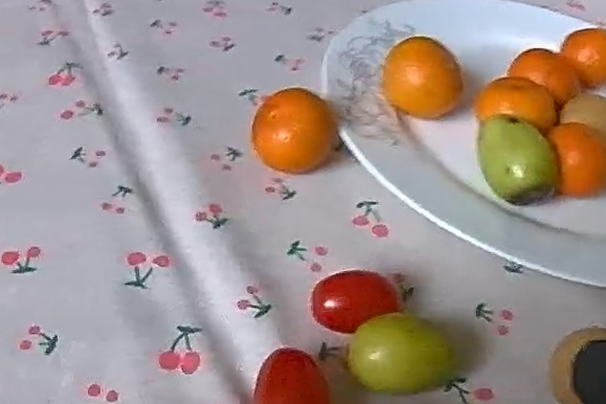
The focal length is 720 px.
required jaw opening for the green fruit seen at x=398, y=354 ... 1.1 in.
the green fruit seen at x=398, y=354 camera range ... 7.6 in.
